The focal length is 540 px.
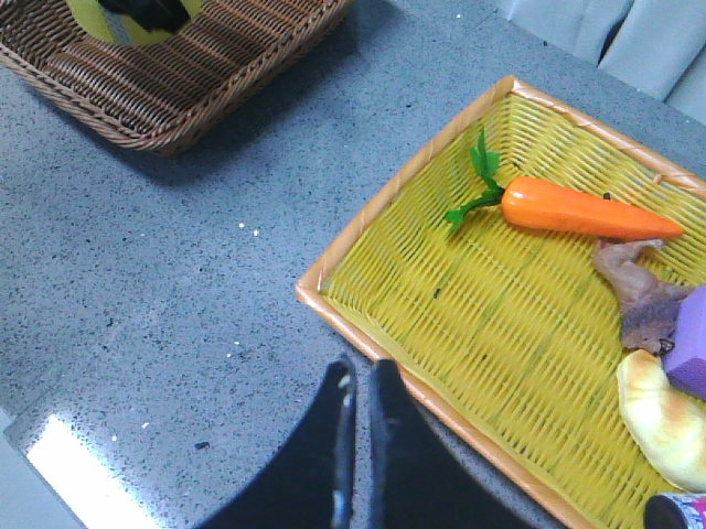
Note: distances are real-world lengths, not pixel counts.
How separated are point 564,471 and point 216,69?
1.503ft

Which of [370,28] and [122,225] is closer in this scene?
[122,225]

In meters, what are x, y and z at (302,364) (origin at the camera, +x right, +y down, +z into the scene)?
(-0.040, 0.082, 0.399)

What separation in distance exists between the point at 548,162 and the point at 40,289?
42.9 centimetres

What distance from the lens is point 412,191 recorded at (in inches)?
16.50

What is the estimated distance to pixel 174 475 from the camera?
357mm

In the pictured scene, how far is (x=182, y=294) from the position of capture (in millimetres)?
423

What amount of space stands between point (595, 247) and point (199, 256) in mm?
322

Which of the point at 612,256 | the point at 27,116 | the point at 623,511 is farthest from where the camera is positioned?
the point at 27,116

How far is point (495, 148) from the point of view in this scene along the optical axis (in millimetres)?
484

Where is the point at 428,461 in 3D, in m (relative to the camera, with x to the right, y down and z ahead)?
(0.010, 0.029, 0.076)

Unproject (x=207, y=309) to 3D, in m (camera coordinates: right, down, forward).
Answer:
(-0.115, 0.043, 0.418)

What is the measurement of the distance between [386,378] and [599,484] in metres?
0.327

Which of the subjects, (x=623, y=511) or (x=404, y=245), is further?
(x=404, y=245)

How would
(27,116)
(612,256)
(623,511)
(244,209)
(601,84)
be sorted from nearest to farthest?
(623,511), (612,256), (244,209), (27,116), (601,84)

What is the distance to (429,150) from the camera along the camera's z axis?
425mm

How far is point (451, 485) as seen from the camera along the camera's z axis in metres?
0.070

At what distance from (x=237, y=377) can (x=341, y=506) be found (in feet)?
1.120

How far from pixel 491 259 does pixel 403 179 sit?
10.4cm

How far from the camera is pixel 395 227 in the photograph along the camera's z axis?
415 millimetres

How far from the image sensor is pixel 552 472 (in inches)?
14.20

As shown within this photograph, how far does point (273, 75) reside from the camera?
517 mm

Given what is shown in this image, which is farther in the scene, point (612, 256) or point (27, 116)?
point (27, 116)
